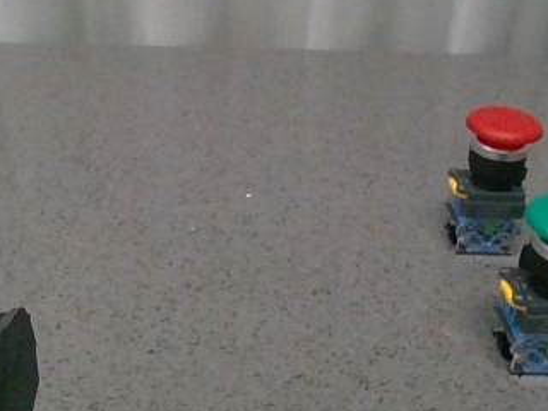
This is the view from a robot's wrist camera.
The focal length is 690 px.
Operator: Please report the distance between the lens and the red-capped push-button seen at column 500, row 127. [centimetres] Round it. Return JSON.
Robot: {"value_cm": 35}
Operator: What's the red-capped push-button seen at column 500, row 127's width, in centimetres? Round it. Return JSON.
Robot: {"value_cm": 4}
